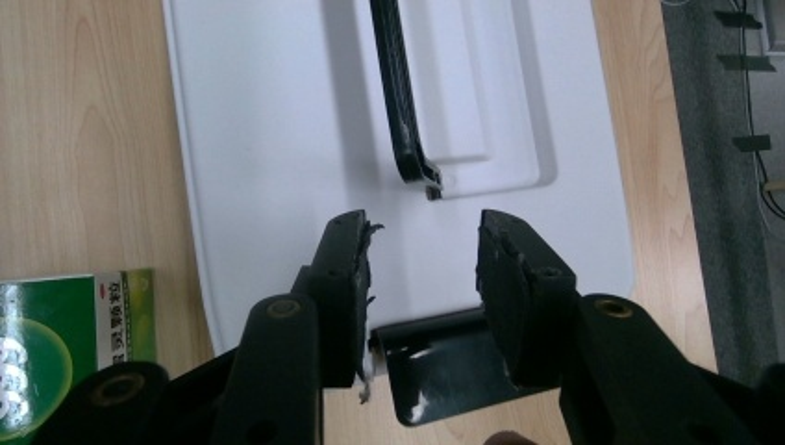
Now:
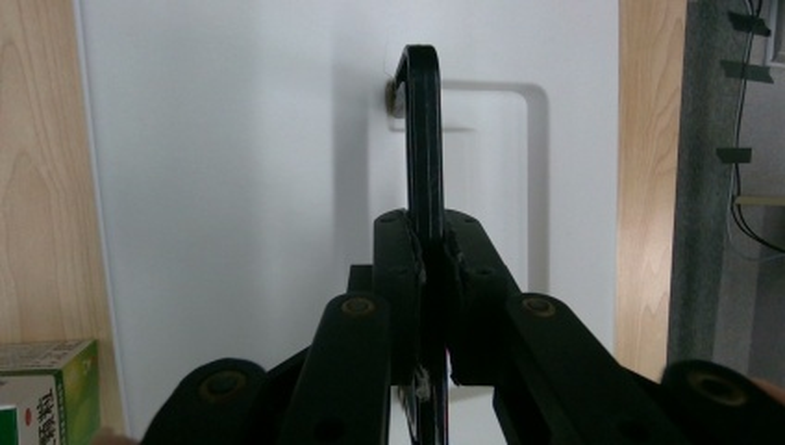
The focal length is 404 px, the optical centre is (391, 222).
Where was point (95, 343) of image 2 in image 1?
[151, 270]
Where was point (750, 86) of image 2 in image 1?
[753, 76]
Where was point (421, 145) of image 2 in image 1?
moved
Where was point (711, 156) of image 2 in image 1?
[728, 146]
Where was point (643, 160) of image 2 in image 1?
[638, 90]
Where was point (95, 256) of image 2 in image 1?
[149, 192]
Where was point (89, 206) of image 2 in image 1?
[144, 148]
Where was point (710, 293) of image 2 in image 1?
[759, 287]
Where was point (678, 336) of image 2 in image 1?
[734, 335]
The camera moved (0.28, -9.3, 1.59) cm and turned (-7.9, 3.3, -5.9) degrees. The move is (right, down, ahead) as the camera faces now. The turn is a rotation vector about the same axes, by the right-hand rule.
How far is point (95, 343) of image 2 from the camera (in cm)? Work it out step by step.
Match in image 1: (151, 270)
Lens distortion: small
With the camera's turn undone = (151, 270) rotated by (7.9, -3.3, 5.9) degrees = (118, 188)
Shift in y = 188 − 343 = -155 px
Pixels from centre = 188 − 222 = -34 px
Depth = (focal length × move down − pixels from centre × move ahead) ÷ shift = (404 × (-9.3) − (-34) × 1.59) ÷ (-155) = (-3757.2 − (-54.06)) ÷ (-155) = -3703.14 ÷ (-155) = 23.9 cm
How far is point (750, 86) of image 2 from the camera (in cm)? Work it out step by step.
Match in image 1: (753, 76)
Lens distortion: small
With the camera's turn undone = (753, 76) rotated by (7.9, -3.3, 5.9) degrees = (746, 57)
Shift in y = 57 − 86 = -29 px
Pixels from centre = 57 − 222 = -165 px
Depth = (focal length × move down − pixels from centre × move ahead) ÷ shift = (404 × (-9.3) − (-165) × 1.59) ÷ (-29) = (-3757.2 − (-262.35)) ÷ (-29) = -3494.85 ÷ (-29) = 120.5 cm
